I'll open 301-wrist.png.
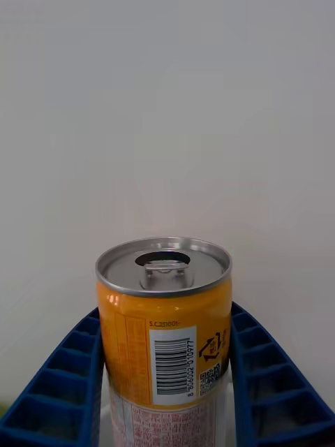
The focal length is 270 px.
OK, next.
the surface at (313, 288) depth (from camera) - 20.6cm
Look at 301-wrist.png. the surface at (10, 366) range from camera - 25.9cm
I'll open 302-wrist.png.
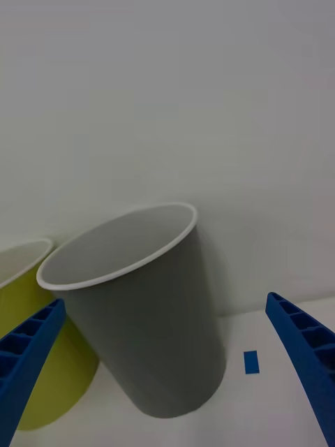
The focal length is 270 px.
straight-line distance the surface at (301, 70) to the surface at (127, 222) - 30.1cm
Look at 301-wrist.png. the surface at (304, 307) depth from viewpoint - 21.3cm
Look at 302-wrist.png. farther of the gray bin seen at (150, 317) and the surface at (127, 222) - the surface at (127, 222)
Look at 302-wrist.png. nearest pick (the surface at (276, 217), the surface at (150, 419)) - the surface at (150, 419)
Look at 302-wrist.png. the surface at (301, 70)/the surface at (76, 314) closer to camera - the surface at (76, 314)
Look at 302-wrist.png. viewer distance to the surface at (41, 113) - 38.8cm
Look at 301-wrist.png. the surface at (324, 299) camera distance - 20.9cm
